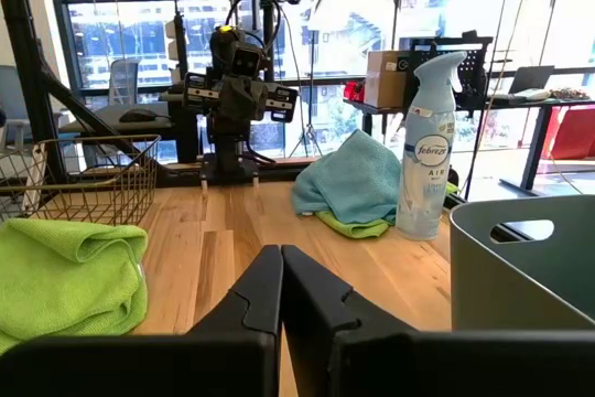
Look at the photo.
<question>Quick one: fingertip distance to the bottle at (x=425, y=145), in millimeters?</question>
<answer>~413 millimeters</answer>
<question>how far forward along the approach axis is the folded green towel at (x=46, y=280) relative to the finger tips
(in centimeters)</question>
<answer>~20.2 centimeters</answer>
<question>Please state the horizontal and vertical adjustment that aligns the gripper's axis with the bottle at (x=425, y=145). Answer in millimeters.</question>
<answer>211 millimeters right, then 39 millimeters down</answer>
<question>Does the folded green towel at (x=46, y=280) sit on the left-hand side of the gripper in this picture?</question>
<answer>yes</answer>
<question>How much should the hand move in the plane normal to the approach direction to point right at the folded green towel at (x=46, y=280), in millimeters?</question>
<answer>210 millimeters left, then 141 millimeters down</answer>
